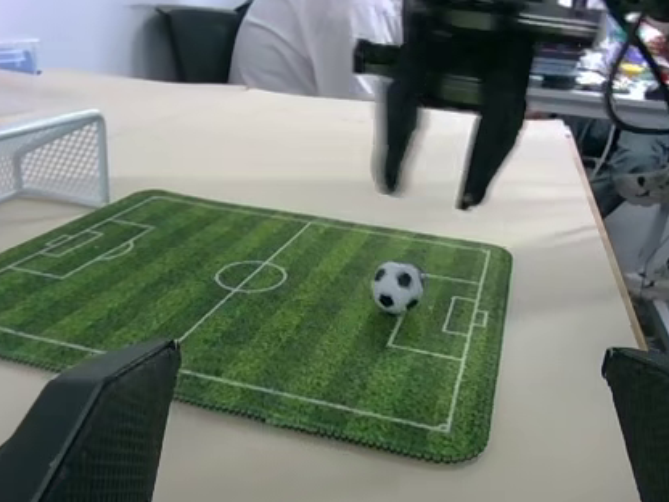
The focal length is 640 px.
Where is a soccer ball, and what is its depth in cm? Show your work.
Pixel: (398, 285)
Opposite edges: (372, 288), (423, 288)
Apparent size = 423 - 372 = 51 px
Physical size: about 2.2 cm
Depth = focal length * physical size / apparent size = 640 * 2.2 / 51 = 27.6 cm
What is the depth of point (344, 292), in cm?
28.4
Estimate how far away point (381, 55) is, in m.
0.27
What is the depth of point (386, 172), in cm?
26.5
